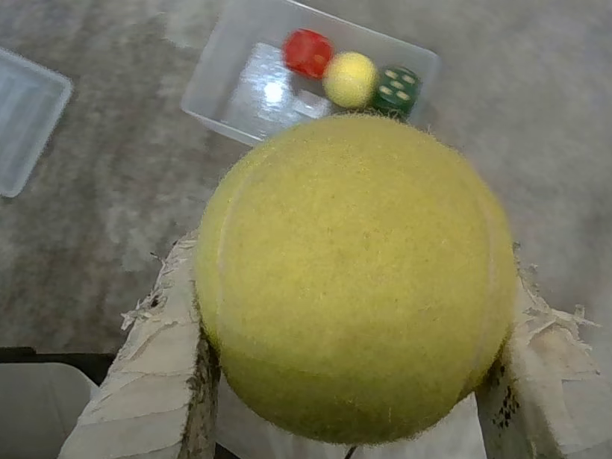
Q1. If a flashlight at the dark green die at (399, 84) were aimed straight at the red die at (307, 47), which way across the photo would its beam point, right or left?
A1. left

Q2. Would pushing the dark green die at (399, 84) toward the red die at (307, 47) send it rightward in this image?
A2. no

